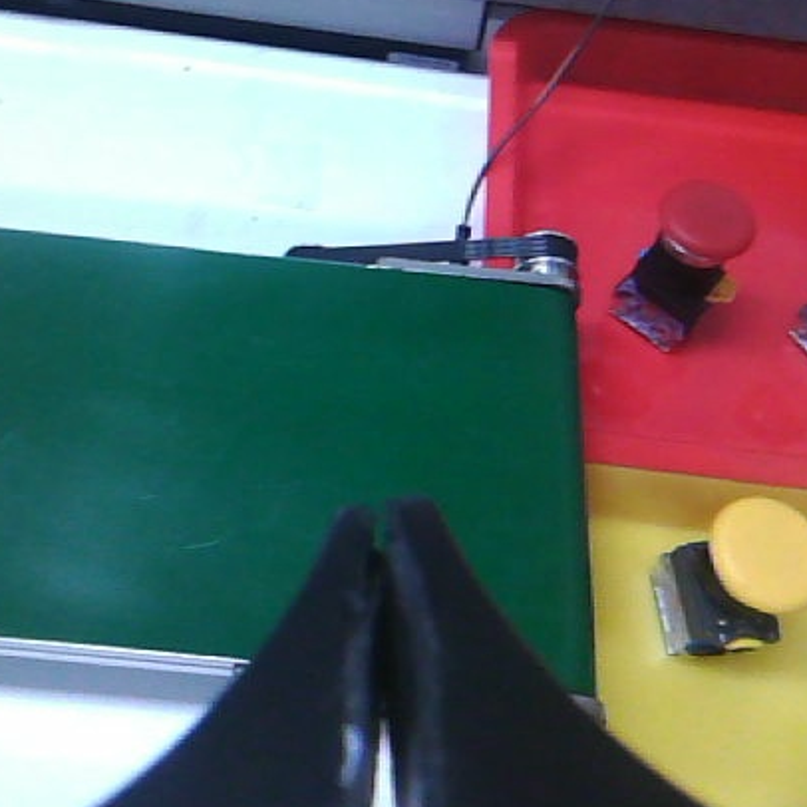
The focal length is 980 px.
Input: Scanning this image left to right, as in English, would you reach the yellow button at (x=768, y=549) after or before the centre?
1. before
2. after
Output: 2. after
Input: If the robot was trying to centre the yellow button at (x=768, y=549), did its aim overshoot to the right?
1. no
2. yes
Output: 1. no
